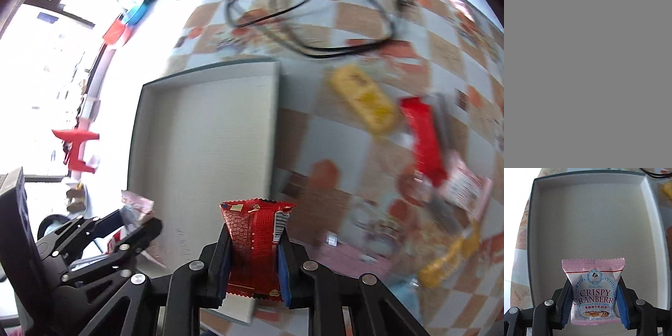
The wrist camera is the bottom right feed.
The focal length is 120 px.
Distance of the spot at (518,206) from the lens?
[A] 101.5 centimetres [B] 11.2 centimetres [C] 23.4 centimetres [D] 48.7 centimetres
[C] 23.4 centimetres
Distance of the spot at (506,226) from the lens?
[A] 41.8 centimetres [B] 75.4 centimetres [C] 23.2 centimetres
[C] 23.2 centimetres
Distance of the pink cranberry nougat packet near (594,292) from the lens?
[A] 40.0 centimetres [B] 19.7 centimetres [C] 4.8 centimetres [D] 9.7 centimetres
[D] 9.7 centimetres
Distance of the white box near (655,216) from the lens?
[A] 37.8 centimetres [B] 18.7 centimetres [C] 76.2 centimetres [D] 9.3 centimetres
[B] 18.7 centimetres
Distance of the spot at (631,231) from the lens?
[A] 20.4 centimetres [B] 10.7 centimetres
[A] 20.4 centimetres
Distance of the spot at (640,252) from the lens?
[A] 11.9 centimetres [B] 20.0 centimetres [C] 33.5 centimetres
[B] 20.0 centimetres
